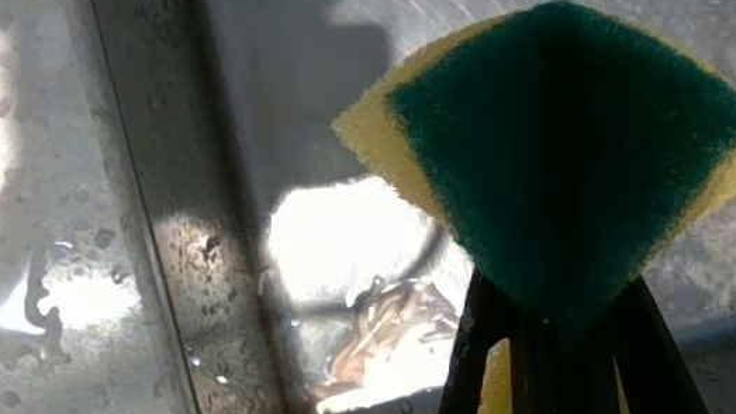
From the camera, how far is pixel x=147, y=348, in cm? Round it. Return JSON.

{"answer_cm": 19}

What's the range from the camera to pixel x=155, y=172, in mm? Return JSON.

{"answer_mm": 225}

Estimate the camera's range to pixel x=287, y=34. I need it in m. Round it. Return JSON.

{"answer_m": 0.41}

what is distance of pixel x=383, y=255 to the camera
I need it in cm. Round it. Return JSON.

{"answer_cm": 42}

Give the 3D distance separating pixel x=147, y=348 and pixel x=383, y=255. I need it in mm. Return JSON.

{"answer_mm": 232}

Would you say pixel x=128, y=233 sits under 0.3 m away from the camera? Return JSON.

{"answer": true}

